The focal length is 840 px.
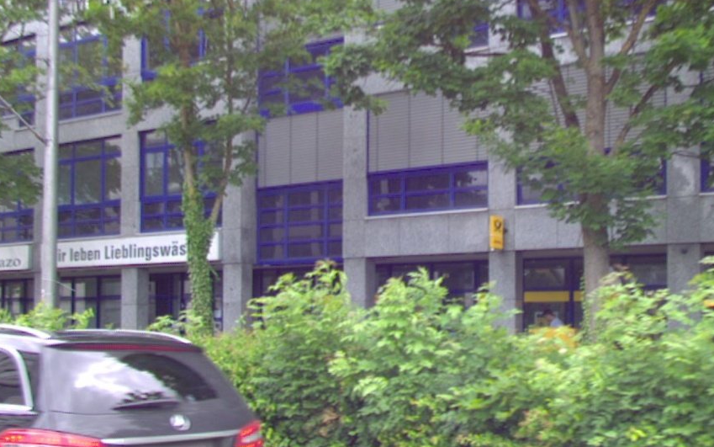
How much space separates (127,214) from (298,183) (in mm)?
5534

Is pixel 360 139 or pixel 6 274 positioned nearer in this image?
pixel 360 139

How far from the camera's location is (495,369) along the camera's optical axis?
21.2ft

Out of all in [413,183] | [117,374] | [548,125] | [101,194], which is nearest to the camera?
[117,374]

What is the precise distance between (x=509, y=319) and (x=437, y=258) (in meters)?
13.8

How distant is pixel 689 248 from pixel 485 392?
10.6 metres

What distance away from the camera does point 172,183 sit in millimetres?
25378

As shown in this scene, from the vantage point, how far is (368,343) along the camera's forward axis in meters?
7.16

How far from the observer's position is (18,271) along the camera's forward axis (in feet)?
85.7

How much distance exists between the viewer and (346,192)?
783 inches

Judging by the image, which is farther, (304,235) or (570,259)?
(304,235)

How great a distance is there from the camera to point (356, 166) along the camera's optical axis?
19.9 m

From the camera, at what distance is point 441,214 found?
18468 millimetres

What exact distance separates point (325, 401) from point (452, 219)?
13995 millimetres

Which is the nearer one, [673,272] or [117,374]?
[117,374]

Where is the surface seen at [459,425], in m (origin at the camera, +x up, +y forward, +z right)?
(-1.53, 6.40, 0.80)

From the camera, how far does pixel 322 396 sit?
465cm

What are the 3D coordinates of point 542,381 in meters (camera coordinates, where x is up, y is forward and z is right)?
(-1.13, 6.04, 1.36)

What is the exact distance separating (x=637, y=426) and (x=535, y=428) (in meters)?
0.77

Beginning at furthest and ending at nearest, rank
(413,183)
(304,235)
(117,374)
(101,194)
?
(101,194) → (304,235) → (413,183) → (117,374)

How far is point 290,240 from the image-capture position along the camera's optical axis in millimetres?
21631

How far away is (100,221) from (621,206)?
55.7ft

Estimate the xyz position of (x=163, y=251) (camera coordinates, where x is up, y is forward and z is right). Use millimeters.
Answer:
(-757, 22742, -5112)
